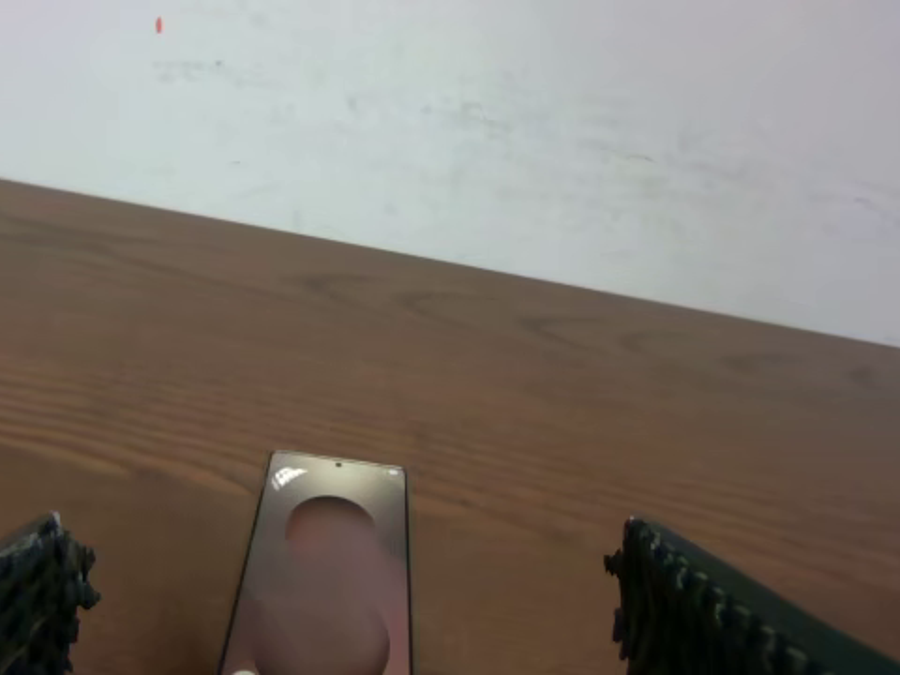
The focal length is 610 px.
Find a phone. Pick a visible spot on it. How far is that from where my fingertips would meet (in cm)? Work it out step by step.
Where the fingertips would meet: at (358, 554), depth ~ 9.5 cm
Phone: at (319, 617), depth ~ 26.7 cm
Ahead = object depth - fingertip depth = 26.7 - 9.5 = 17.2 cm
Right of the fingertips ~ -1.9 cm
Down from the fingertips ~ 8.9 cm
Straight-line distance = sqrt(ahead**2 + right**2 + down**2) = sqrt(17.2**2 + (-1.9)**2 + 8.9**2) = 19.5 cm
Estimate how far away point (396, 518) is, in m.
0.322
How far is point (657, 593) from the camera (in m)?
0.082
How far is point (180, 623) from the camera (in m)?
0.253
